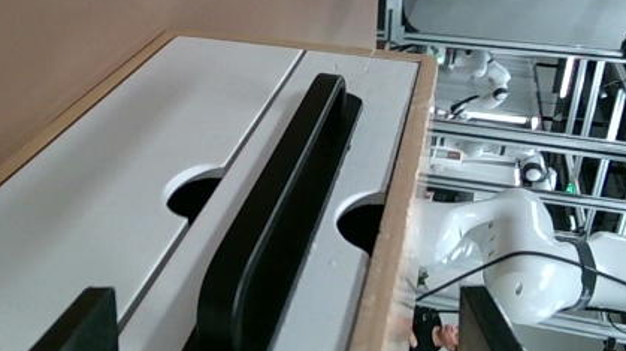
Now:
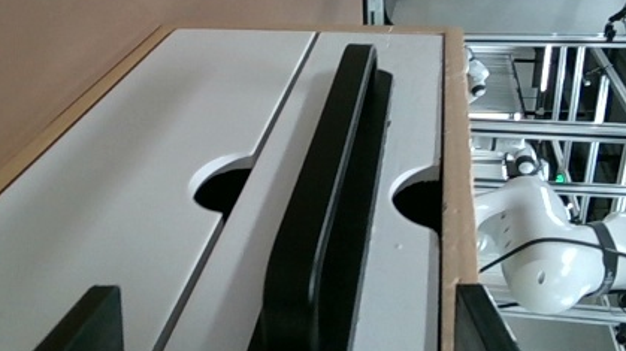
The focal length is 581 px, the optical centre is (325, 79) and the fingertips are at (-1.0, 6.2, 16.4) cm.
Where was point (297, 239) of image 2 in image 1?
[234, 253]
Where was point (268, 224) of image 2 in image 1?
[219, 234]
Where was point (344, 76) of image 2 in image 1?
[309, 103]
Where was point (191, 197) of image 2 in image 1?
[165, 202]
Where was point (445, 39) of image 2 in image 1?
[420, 67]
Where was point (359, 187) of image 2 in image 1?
[308, 206]
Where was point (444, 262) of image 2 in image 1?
[367, 281]
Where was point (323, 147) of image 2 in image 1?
[275, 170]
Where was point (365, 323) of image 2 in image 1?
[289, 328]
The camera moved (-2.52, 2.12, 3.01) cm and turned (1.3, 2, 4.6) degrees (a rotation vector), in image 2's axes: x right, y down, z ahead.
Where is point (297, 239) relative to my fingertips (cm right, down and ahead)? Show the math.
Same point in image 1: (234, 253)
Lens distortion: small
Corrected for the turn = (234, 253) rotated by (-1.3, -2, -4.6) degrees = (227, 276)
Disparity in x = 227 − 297 = -70 px
Pixels from centre = 227 − 325 = -98 px
Depth = (focal length × move right − pixels from centre × move ahead) / disparity = (581 × (-2.52) − (-98) × 3.01) / (-70) = (-1464.12 − (-294.98)) / (-70) = -1169.14 / (-70) = 16.7 cm
Right of the camera = (x − centre x) × depth / focal length = (297 − 325) × 16.7 / 581 = -0.8 cm
Down from the camera = (y − centre y) × depth / focal length = (239 − 79) × 16.7 / 581 = 4.6 cm
Offset = (right, down, depth) − fingertips = (-0.8, 4.6, 16.7) − (-1.0, 6.2, 16.4) = (0.2, -1.6, 0.3) cm
Would the fingertips close on that exact spot? maybe
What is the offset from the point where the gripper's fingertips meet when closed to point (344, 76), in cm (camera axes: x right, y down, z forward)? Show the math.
Same point in image 1: (309, 103)
Lens distortion: small
Corrected for the turn = (309, 103) rotated by (-1.3, -2, -4.6) degrees = (291, 118)
Disparity in x = 291 − 344 = -53 px
Pixels from centre = 291 − 325 = -34 px
Depth = (focal length × move right − pixels from centre × move ahead) / disparity = (581 × (-2.52) − (-34) × 3.01) / (-53) = (-1464.12 − (-102.34)) / (-53) = -1361.78 / (-53) = 25.7 cm
Right of the camera = (x − centre x) × depth / focal length = (344 − 325) × 25.7 / 581 = 0.8 cm
Down from the camera = (y − centre y) × depth / focal length = (76 − 79) × 25.7 / 581 = -0.1 cm
Offset = (right, down, depth) − fingertips = (0.8, -0.1, 25.7) − (-1.0, 6.2, 16.4) = (1.8, -6.3, 9.3) cm
Would the fingertips close on that exact spot? no
